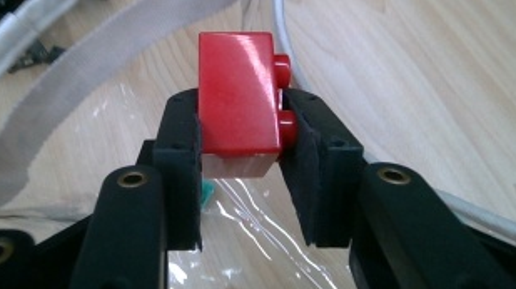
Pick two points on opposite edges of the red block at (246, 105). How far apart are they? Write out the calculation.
Real span ≈ 2.1 cm
Opposite edges: (199, 105), (279, 105)
Span in the image = 279 - 199 = 80 px
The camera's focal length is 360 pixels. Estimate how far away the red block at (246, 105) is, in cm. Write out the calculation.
Depth = focal length · real span / span in the image = 360 · 2.1 / 80 = 9.4 cm
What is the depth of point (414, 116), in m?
0.296
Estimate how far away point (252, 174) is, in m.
0.112
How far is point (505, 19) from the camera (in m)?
0.315
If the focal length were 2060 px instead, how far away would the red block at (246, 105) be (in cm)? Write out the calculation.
Depth = focal length · real span / span in the image = 2060 · 2.1 / 80 = 54.1 cm
